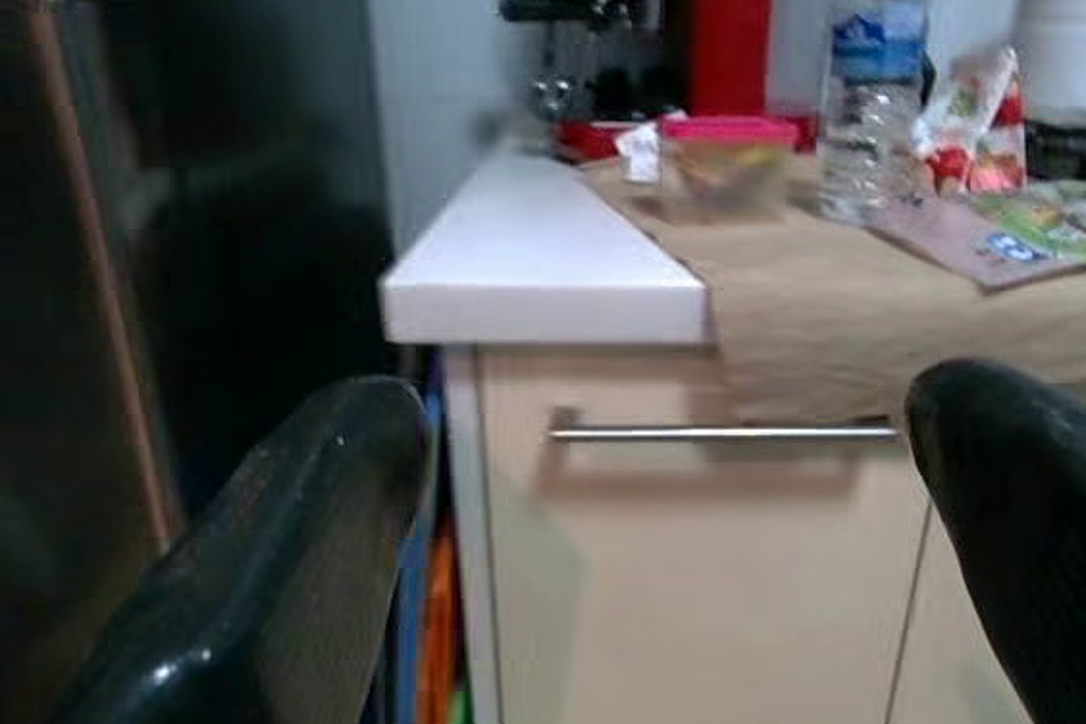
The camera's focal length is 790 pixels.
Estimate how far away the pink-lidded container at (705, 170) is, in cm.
51.6
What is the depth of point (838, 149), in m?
0.541
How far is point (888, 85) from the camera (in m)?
0.523
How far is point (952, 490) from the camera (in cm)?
9.3
